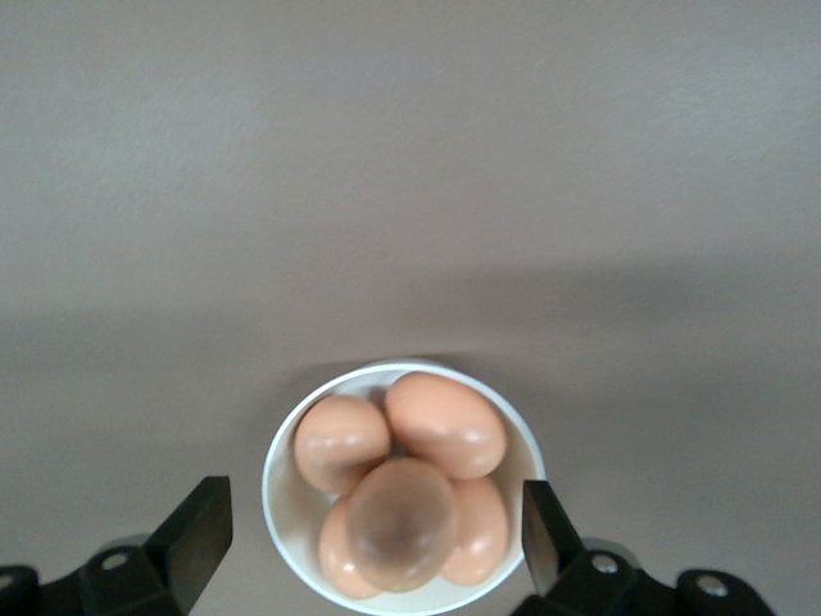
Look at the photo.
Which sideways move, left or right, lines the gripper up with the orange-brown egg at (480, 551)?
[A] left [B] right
[B] right
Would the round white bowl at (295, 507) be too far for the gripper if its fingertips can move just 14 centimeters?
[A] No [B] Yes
[A] No
